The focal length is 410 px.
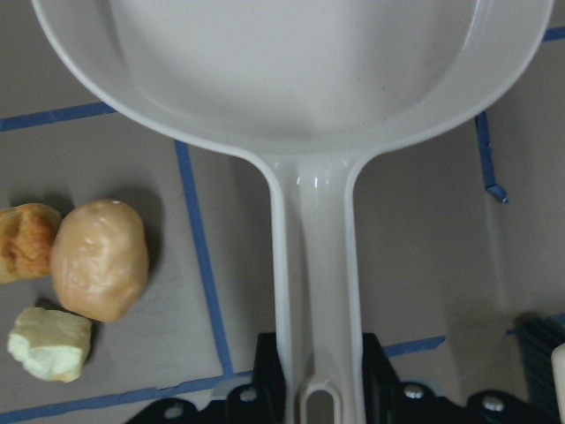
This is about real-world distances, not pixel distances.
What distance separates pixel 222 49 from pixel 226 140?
0.06m

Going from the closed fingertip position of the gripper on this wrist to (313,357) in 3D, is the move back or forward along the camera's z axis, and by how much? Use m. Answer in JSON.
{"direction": "back", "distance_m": 0.019}

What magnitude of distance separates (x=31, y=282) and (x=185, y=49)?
251 millimetres

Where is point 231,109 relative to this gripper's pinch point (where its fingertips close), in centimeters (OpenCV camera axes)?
(-3.9, -11.0, 4.6)

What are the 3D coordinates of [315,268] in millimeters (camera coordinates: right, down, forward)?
(11, 19, 145)

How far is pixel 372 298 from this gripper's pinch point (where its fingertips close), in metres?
0.19

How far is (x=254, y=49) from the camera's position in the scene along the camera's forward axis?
0.21 meters

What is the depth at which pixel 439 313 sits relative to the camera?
13.62 inches

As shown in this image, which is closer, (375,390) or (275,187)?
(375,390)

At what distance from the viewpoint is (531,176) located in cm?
34.0

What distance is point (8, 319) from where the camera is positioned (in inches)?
13.39

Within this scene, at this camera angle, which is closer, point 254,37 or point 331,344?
point 331,344

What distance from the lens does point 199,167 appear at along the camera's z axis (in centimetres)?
33.4

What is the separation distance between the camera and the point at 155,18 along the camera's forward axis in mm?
202

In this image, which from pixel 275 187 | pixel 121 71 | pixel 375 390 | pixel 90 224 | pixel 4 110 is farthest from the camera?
pixel 4 110

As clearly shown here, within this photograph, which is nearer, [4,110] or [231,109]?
[231,109]

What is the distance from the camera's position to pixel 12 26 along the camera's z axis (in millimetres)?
324

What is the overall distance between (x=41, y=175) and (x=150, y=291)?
0.421ft

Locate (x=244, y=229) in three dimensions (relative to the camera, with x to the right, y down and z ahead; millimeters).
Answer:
(-34, 13, 338)

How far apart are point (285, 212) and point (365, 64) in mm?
108

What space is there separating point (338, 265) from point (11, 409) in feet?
1.16

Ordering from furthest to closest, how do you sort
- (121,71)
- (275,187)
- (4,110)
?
(4,110) → (121,71) → (275,187)

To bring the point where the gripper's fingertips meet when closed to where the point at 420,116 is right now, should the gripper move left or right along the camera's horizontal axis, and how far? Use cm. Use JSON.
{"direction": "right", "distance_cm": 5.0}

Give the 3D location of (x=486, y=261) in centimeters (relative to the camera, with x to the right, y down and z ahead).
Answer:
(17.0, 4.1, 34.4)

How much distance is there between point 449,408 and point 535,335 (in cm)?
29.1

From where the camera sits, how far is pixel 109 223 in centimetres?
28.1

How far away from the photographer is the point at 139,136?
33.1 cm
